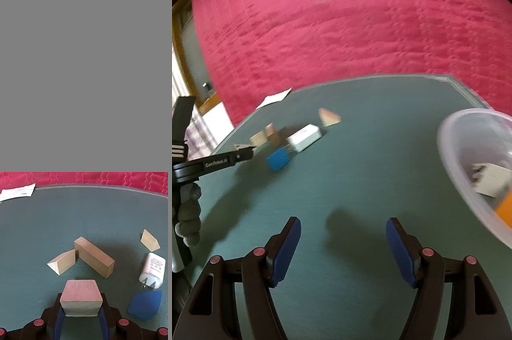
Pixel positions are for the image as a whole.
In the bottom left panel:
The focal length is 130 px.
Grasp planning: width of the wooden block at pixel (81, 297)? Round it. About 3 cm.
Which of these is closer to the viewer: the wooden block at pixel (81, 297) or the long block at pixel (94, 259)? I'd say the wooden block.
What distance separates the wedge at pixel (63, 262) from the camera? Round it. 16 cm, roughly.
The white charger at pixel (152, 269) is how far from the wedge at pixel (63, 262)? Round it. Looks like 11 cm.
